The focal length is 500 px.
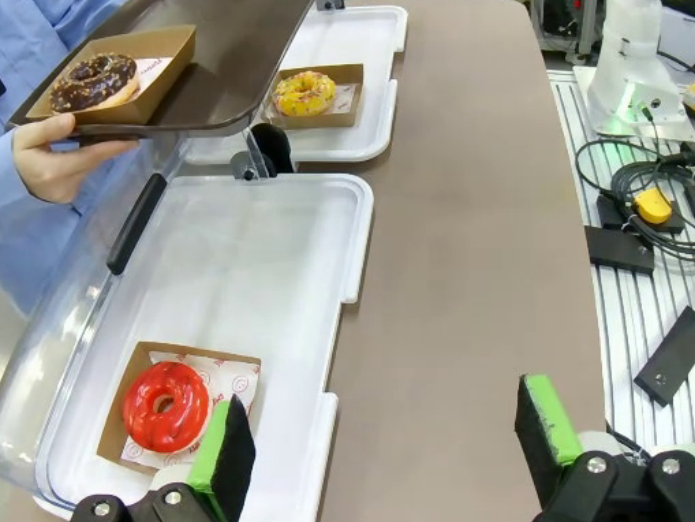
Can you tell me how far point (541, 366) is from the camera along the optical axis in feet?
1.517

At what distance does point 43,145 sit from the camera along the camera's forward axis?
377 millimetres

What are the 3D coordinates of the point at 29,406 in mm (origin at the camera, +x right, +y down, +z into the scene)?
(-250, 116, 324)

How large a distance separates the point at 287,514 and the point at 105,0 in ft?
2.341

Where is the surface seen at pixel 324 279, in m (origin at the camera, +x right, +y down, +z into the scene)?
(-0.025, 0.020, 0.525)

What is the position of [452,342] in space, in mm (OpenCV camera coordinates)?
(107, 82, 490)

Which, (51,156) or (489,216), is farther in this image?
(489,216)

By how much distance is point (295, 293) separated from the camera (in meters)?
0.518

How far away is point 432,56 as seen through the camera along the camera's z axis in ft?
2.762

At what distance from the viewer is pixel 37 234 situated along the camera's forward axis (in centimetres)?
55.6

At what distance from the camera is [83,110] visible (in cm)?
38.1

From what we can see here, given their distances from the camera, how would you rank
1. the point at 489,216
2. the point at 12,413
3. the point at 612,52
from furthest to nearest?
the point at 612,52, the point at 489,216, the point at 12,413

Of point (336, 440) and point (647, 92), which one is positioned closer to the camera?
point (336, 440)

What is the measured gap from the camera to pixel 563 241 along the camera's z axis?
0.568 m

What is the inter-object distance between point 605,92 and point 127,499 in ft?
3.384

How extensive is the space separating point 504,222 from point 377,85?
332mm

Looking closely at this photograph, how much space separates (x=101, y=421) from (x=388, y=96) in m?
0.581

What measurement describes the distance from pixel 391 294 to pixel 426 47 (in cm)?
56.1

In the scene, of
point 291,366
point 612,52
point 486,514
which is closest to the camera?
point 486,514

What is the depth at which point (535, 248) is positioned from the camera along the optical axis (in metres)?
0.559

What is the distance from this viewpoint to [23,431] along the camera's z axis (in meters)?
0.311

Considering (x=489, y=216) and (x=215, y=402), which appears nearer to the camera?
(x=215, y=402)

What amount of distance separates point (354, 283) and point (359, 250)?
0.136ft
